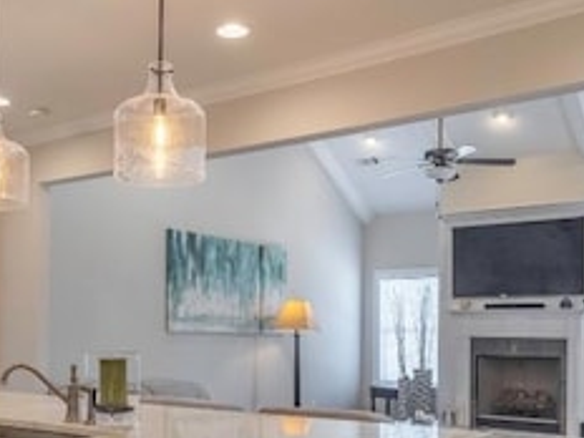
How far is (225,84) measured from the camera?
15.8ft

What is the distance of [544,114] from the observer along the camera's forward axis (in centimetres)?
797

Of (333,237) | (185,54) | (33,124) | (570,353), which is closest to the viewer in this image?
(185,54)

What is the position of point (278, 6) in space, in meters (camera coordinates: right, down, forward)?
(-0.08, -0.96, 3.79)

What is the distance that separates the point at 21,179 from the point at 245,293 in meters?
5.16

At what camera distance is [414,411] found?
347 inches

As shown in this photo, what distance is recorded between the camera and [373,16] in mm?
3922

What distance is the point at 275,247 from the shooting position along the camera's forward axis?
891cm

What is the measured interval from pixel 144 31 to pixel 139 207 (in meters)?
3.33

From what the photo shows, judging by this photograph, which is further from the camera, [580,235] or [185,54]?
[580,235]

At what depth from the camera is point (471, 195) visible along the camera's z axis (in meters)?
8.80

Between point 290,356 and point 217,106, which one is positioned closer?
point 217,106

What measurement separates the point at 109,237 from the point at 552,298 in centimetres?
449

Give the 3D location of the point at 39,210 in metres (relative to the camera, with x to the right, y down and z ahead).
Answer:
(-1.93, -0.06, 5.81)

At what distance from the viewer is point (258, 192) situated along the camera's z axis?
881cm

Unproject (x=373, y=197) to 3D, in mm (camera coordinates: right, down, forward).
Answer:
(1037, -231, 10532)

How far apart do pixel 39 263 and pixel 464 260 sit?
4.82 metres

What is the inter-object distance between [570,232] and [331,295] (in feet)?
9.84

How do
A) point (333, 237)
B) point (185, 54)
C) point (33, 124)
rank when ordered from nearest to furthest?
point (185, 54) < point (33, 124) < point (333, 237)

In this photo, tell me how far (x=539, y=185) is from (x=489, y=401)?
233 cm

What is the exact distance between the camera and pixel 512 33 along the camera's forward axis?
3937 mm

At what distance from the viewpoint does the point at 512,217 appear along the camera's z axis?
336 inches

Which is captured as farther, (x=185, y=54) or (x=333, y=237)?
(x=333, y=237)
